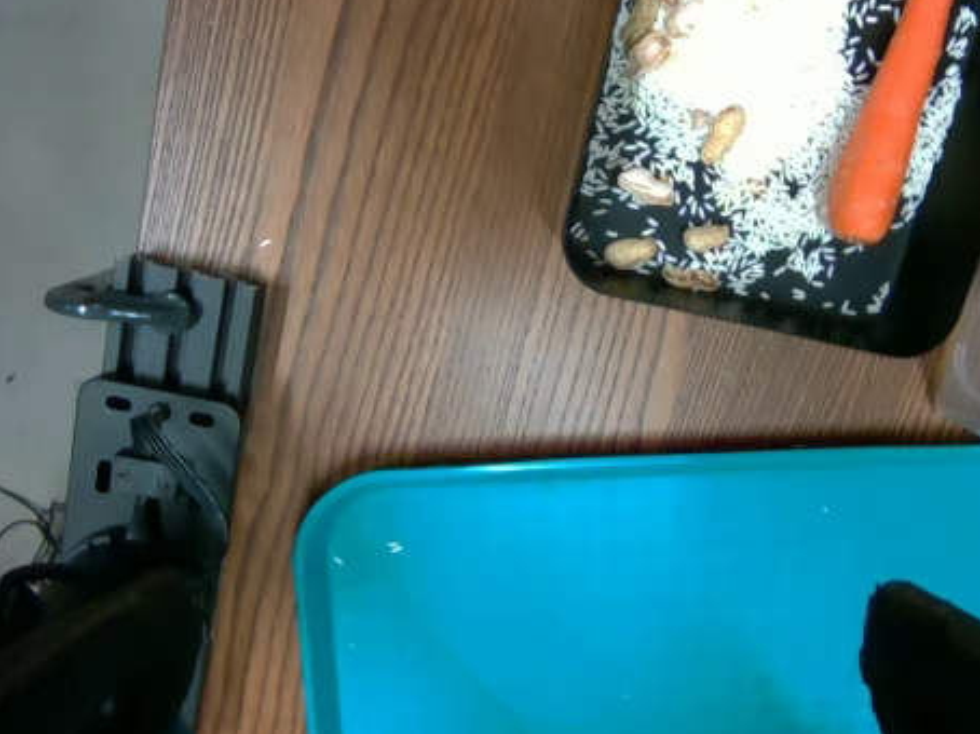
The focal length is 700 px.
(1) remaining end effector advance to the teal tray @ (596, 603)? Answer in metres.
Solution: 0.211 metres from the fingertips.
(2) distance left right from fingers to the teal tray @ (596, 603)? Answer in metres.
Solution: It's 0.034 metres right.
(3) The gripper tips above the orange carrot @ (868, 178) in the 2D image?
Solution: No.
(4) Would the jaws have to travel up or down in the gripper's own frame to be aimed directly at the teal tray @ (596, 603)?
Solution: You'd move down.
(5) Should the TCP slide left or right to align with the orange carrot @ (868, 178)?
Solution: I'd say right.
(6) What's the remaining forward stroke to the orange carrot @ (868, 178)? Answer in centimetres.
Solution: That'd be 24.4 centimetres.
